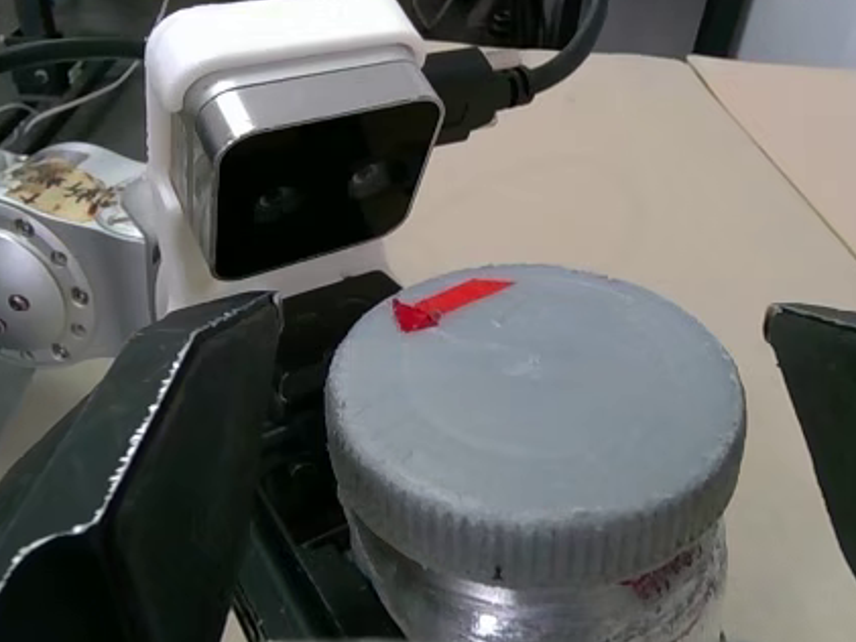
how wide the grey lid is? Use millimeters. A rough figure will do. Just the number. 45
Give me the range from the camera to the grey lid. Use millimeters. A rough figure will do. Just the number. 79
